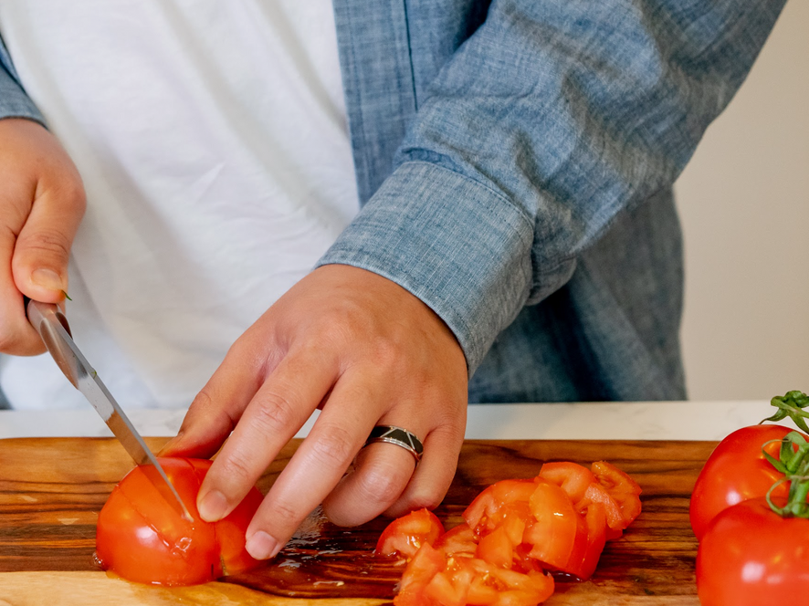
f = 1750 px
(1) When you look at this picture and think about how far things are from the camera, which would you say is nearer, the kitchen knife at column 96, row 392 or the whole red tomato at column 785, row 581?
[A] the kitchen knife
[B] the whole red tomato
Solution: B
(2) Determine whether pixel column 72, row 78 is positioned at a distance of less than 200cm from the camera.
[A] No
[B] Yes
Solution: B
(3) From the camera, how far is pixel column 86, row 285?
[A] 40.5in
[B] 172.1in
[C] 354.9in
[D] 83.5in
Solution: A
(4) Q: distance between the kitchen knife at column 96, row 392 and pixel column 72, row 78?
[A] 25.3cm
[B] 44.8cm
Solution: A
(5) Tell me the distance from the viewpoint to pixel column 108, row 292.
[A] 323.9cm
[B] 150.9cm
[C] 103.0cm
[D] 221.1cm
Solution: C
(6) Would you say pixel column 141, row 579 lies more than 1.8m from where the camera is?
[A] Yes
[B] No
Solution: B
